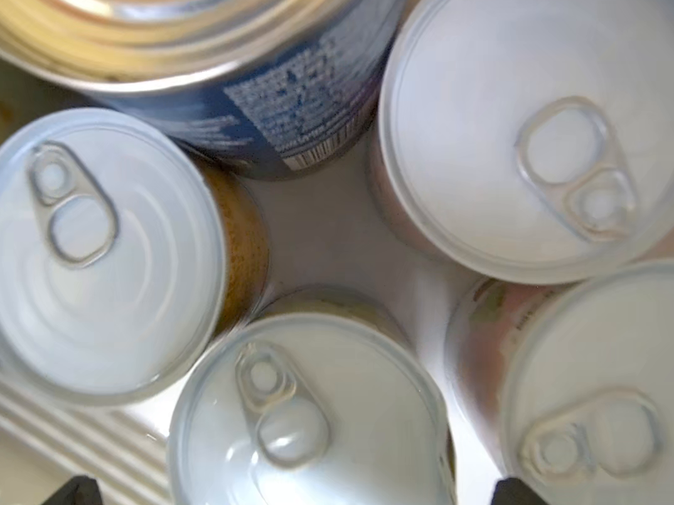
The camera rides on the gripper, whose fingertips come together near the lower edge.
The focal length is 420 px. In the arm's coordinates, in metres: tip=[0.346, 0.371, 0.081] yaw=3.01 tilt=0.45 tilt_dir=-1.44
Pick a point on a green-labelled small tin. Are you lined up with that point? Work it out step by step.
Green-labelled small tin: at (312, 453)
Where the gripper would land: (296, 470)
Gap right in the image ≈ 0.004 m
Gap up in the image ≈ 0.005 m
Image right, in the arm's axes = (cos(yaw), sin(yaw)) = (cos(3.01), sin(3.01)) = (-0.991, 0.131)
Image up, in the arm's axes = (-sin(yaw), cos(yaw)) = (-0.131, -0.991)
Move = gap right · image right + gap up · image up = 0.004 · (-0.991, 0.131) + 0.005 · (-0.131, -0.991) = (-0.005, -0.004) m
Goal = tip + move = (0.346, 0.371) + (-0.005, -0.004) = (0.341, 0.367) m
Distance to move = √((-0.005)² + (-0.004)²) = 0.006 m
Lined up (within 0.02 m)? 0.006 < 0.02, so yes
